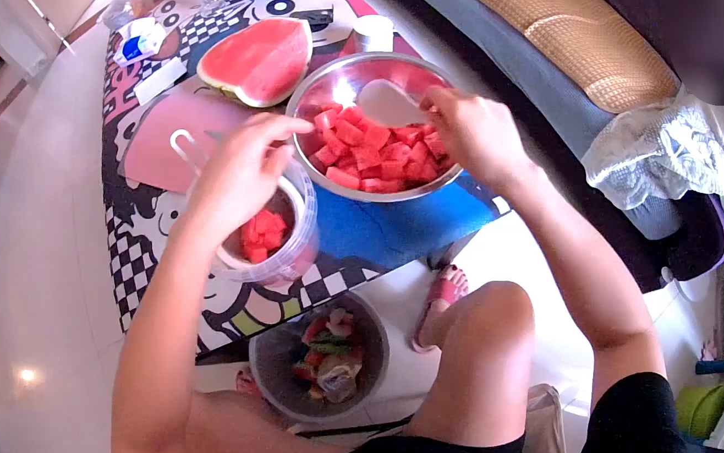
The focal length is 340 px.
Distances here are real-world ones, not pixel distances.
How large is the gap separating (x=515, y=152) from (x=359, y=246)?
245mm

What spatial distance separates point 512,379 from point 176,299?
1.351ft

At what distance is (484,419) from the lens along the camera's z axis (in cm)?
39.8

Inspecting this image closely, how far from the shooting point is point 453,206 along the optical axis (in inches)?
18.79

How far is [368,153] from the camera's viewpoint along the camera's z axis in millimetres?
448

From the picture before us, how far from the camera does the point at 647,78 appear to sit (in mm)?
651

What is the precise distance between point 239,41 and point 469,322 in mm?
576

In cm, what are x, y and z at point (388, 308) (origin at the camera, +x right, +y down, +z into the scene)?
(6.8, 20.5, 83.0)

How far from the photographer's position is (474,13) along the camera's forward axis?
0.88 m

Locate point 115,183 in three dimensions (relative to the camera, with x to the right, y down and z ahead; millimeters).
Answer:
(-475, -94, 528)

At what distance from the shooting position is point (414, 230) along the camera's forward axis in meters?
0.47

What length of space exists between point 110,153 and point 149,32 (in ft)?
1.10

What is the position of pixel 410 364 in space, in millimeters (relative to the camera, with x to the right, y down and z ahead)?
(124, 343, 794)

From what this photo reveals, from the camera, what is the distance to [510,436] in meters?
0.41

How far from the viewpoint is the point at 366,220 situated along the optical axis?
45.5 cm

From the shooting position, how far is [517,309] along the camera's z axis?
0.38 m

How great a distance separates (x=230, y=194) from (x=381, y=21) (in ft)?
1.54

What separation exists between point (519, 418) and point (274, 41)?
70.2cm
